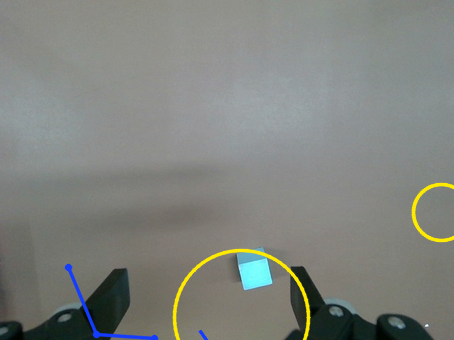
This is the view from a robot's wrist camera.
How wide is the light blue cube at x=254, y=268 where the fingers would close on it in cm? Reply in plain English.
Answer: It's about 6.3 cm across.
